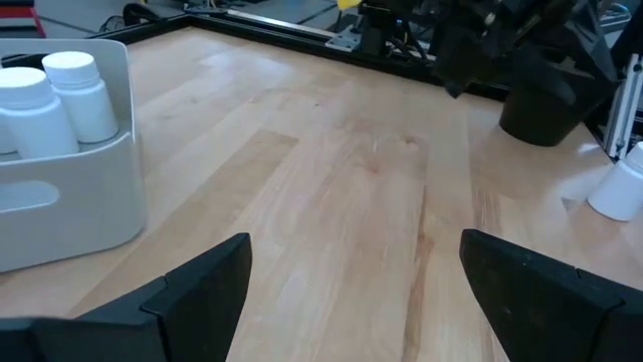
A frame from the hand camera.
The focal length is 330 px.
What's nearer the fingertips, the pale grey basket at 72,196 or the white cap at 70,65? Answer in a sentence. Of the white cap at 70,65 and the pale grey basket at 72,196, the fingertips are closer to the pale grey basket.
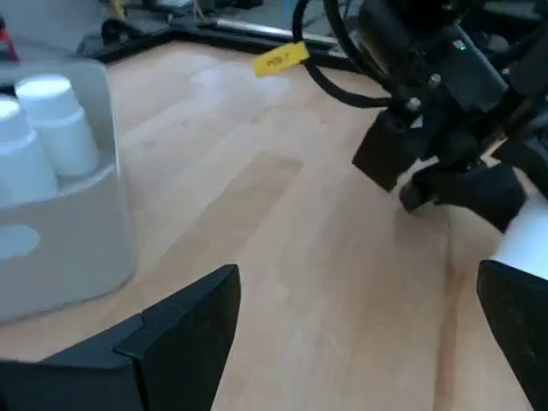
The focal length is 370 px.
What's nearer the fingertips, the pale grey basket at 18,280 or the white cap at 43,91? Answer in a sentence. Of the white cap at 43,91 and the pale grey basket at 18,280, the fingertips are closer to the pale grey basket.
